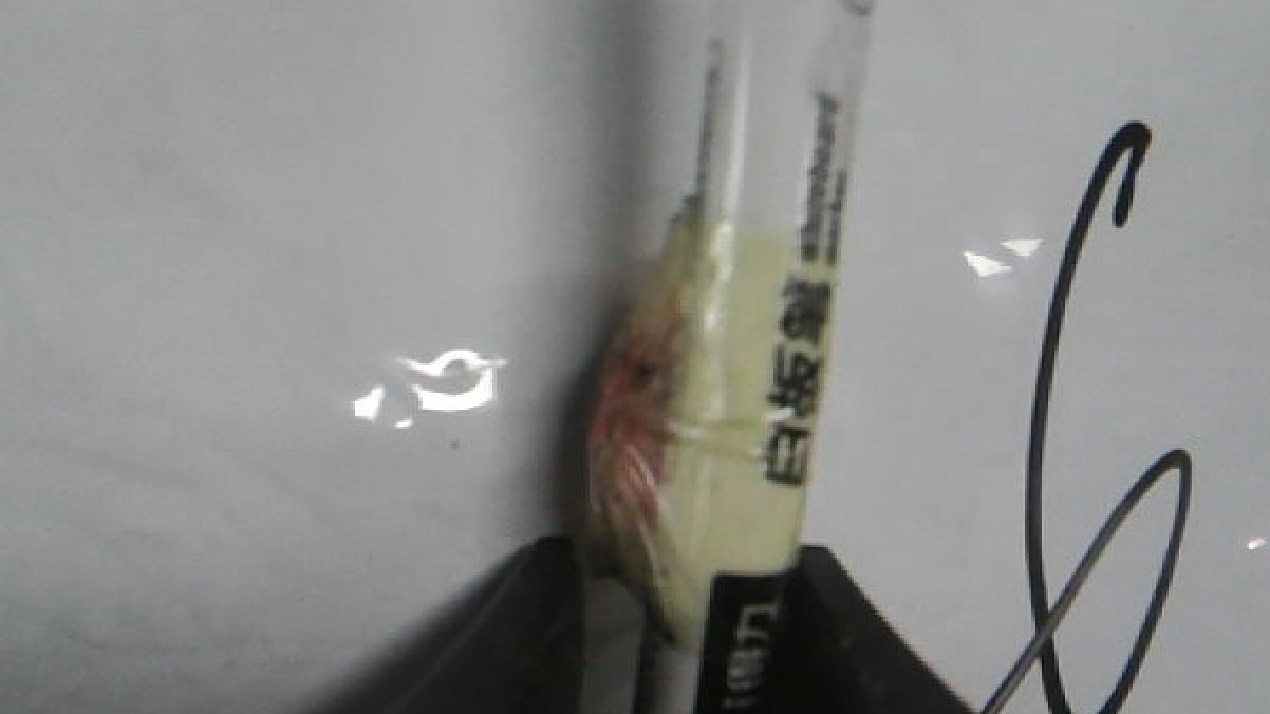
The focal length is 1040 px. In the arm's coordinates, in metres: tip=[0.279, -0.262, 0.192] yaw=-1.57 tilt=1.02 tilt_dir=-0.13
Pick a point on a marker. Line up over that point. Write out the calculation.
Marker: at (702, 436)
Spot straight below the gripper: (673, 621)
Offset right in the image ≈ -0.007 m (as if seen from straight overhead; perspective puts the point's pixel right of the landing spot)
Offset up in the image ≈ 0.003 m
Image right, in the arm's axes = (cos(yaw), sin(yaw)) = (cos(-1.57), sin(-1.57)) = (0.001, -1.000)
Image up, in the arm's axes = (-sin(yaw), cos(yaw)) = (1.000, 0.001)
Move = offset right × image right + offset up × image up = -0.007 × (0.001, -1.000) + 0.003 × (1.000, 0.001) = (0.003, 0.007) m
Goal = tip + move = (0.279, -0.262) + (0.003, 0.007) = (0.282, -0.255) m
Length of the move = √(0.003² + 0.007²) = 0.008 m
Already lined up (within 0.02 m)? 0.008 < 0.02, so yes
